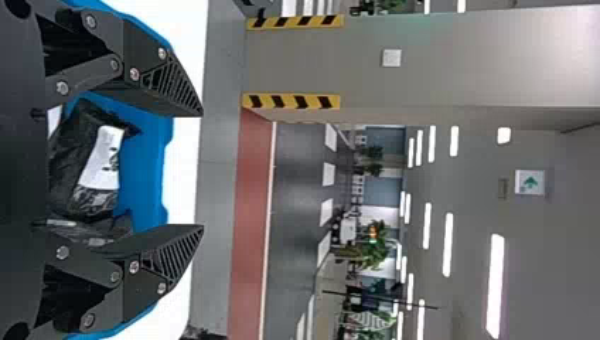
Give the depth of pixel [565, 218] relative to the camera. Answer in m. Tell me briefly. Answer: Maybe 2.63 metres.
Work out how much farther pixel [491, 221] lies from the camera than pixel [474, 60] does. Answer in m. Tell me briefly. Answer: It's 1.84 metres farther away.
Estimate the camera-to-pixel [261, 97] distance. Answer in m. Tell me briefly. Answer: Estimated at 2.45 metres.
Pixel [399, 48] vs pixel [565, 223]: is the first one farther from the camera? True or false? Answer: false
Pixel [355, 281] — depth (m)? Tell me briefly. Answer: Roughly 8.78 metres from the viewpoint.
